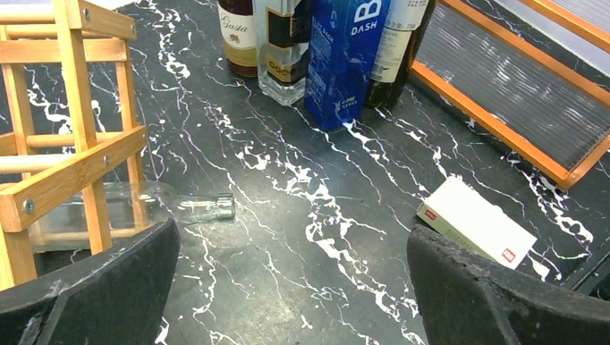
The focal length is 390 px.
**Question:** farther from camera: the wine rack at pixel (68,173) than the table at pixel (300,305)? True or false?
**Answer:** False.

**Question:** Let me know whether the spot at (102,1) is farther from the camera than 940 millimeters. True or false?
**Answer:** False.

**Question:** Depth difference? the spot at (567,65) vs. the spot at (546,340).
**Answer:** Approx. 547 millimeters.

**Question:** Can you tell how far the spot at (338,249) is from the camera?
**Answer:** Approx. 428 millimeters.

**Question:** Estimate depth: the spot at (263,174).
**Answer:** Approx. 473 millimeters.

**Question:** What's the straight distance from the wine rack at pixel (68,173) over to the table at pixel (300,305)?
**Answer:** Approx. 252 millimeters.

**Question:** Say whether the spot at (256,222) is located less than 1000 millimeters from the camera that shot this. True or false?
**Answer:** True.

